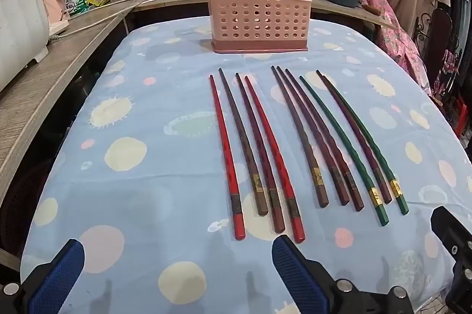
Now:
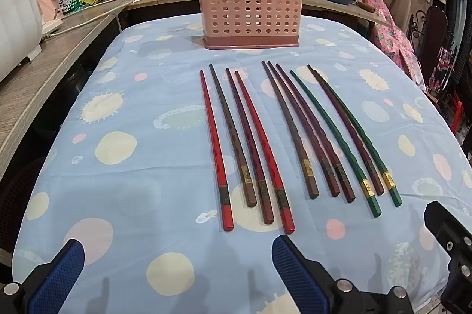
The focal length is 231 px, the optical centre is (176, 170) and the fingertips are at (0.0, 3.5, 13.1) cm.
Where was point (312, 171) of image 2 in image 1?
[322, 180]
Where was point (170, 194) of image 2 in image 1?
[181, 203]
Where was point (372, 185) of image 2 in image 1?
[380, 194]
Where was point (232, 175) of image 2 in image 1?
[243, 183]
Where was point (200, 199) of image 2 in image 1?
[211, 207]
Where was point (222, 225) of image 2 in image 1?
[234, 234]
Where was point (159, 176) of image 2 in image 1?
[170, 184]
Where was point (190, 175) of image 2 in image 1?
[201, 184]
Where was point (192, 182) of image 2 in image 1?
[204, 190]
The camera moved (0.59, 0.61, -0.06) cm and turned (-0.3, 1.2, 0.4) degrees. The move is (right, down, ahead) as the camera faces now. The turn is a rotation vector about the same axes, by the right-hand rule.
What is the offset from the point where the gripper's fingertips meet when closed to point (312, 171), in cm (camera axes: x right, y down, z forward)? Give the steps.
Same point in image 1: (322, 180)
Lens distortion: too large to triangulate
Depth by eye ≈ 18.7 cm
Right of the camera ≈ 12.6 cm
Down from the camera ≈ 0.1 cm
From the fingertips = (right, down, depth) - fingertips = (12.6, 0.1, 18.7) - (0.0, 3.5, 13.1) = (12.6, -3.4, 5.6) cm
Would the fingertips close on that exact spot? no
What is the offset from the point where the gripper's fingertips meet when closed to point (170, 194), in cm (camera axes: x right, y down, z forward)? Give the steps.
Same point in image 1: (181, 203)
Lens distortion: small
Corrected for the turn = (181, 203) rotated by (0.3, -1.2, -0.4) degrees = (176, 202)
Shift in y = 202 - 194 = 8 px, too small to triangulate
Depth by eye ≈ 20.1 cm
Right of the camera = (x - centre x) · depth / focal length = (170 - 176) · 20.1 / 231 = -0.5 cm
Down from the camera = (y - centre y) · depth / focal length = (194 - 170) · 20.1 / 231 = 2.1 cm
From the fingertips = (right, down, depth) - fingertips = (-0.5, 2.1, 20.1) - (0.0, 3.5, 13.1) = (-0.5, -1.4, 7.0) cm
Would the fingertips close on that exact spot? no
